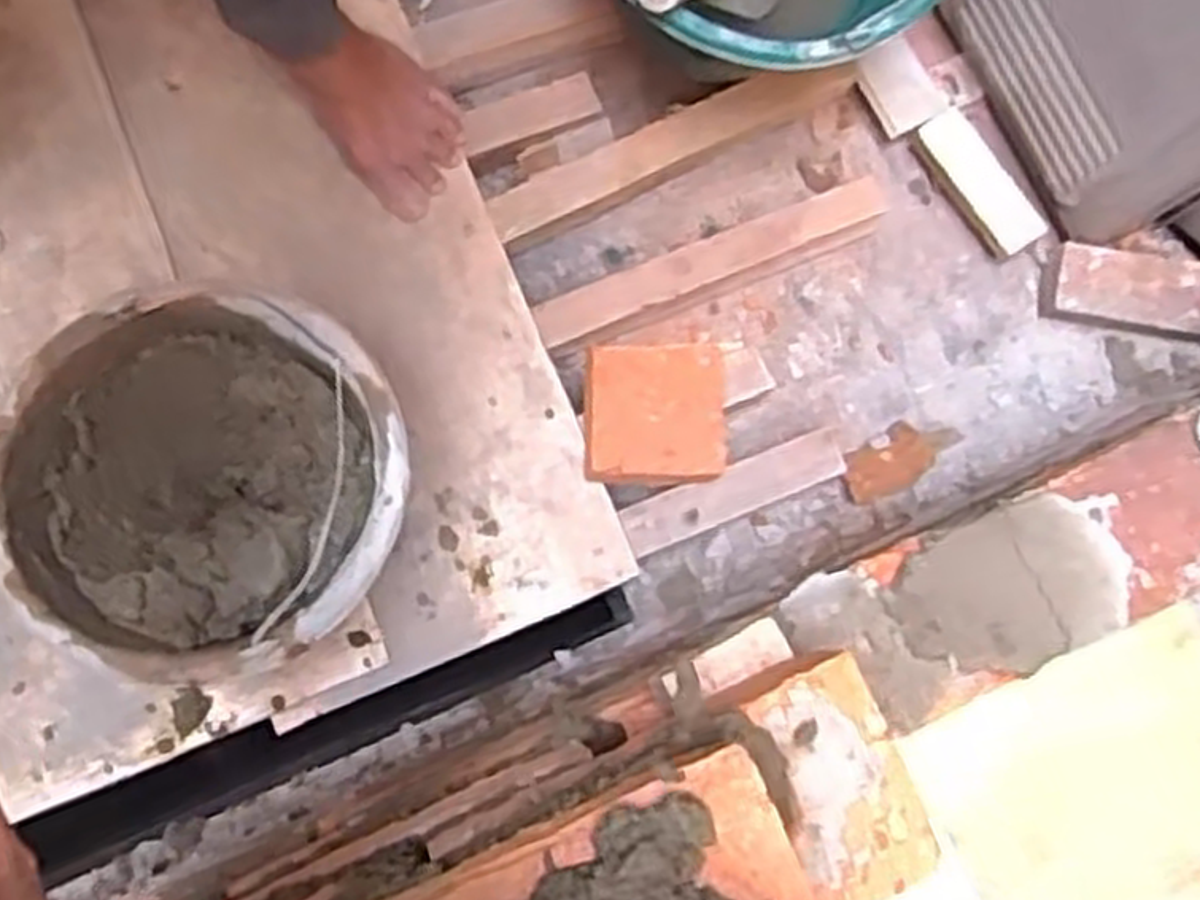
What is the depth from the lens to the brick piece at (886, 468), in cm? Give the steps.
Edges: (846, 495), (936, 437)
Actual size across the view ≈ 8.5 cm
Size in pixels = √((936 − 846)² + (495 − 437)²) = 107 px
Focal length ≈ 1210 px
Depth = focal length × actual size / size in pixels = 1210 × 8.5 / 107 = 96.1 cm
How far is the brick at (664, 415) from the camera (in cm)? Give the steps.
Edges: (655, 344), (655, 487)
Actual size across the view ≈ 10.6 cm
Size in pixels = 487 − 344 = 143 px
Depth = focal length × actual size / size in pixels = 1210 × 10.6 / 143 = 89.7 cm
